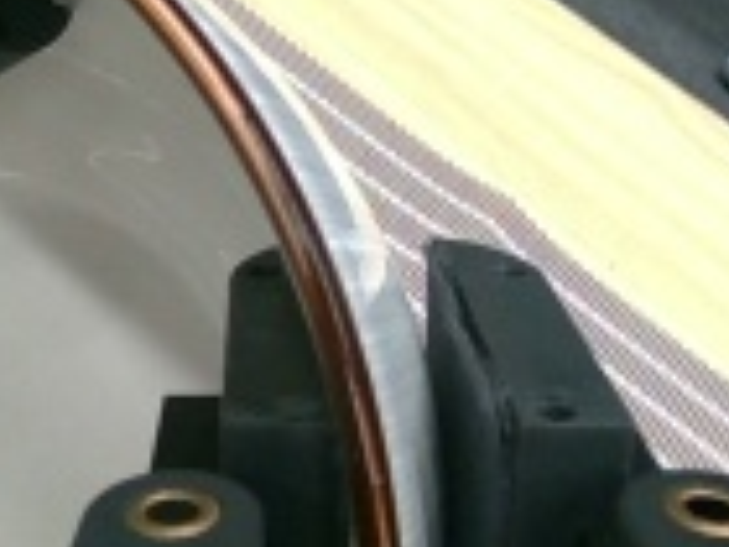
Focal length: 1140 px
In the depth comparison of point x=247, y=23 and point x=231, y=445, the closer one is point x=231, y=445.
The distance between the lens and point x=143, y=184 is 0.112 meters.
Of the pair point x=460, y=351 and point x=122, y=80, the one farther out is point x=122, y=80.
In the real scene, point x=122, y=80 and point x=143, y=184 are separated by 0.013 meters, point to point.
